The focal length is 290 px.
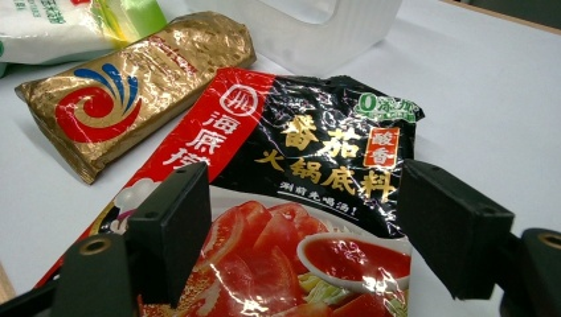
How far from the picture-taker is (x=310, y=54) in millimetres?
237

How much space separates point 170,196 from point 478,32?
392 millimetres

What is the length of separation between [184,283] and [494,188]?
0.20 m

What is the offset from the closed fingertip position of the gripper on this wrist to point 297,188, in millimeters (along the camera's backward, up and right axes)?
(-36, -9, 0)

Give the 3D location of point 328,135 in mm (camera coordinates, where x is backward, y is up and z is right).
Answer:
(-176, 14, 30)

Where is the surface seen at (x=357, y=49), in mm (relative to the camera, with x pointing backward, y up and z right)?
(-271, 103, 74)

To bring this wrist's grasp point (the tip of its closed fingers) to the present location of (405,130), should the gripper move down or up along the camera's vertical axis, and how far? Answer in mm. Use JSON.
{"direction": "up", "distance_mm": 24}

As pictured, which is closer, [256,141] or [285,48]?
[256,141]

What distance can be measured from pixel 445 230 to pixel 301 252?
0.06 m

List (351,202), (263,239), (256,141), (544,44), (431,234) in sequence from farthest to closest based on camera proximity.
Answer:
(544,44), (256,141), (351,202), (263,239), (431,234)

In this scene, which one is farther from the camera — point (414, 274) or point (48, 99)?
point (48, 99)

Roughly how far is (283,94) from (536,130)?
0.20 metres

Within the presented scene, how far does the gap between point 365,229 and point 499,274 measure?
6.9cm

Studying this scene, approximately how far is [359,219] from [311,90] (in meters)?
0.10

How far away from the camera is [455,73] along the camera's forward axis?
0.27 meters

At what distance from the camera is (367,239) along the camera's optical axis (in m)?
0.13

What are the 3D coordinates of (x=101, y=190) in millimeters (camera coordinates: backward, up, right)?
(-177, -20, -110)

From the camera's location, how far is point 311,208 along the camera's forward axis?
0.14 meters

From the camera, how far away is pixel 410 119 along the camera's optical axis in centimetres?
17.7

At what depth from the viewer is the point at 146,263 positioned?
64 millimetres

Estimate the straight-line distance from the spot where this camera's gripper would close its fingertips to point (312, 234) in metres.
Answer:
0.03

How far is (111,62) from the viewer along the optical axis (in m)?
0.20

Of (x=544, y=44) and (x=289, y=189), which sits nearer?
(x=289, y=189)

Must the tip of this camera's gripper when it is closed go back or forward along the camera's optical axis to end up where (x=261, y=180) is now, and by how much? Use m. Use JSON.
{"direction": "forward", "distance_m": 0.036}

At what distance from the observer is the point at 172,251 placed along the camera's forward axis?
67 mm

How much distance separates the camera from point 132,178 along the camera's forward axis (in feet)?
0.46

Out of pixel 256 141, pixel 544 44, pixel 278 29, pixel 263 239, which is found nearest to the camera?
pixel 263 239
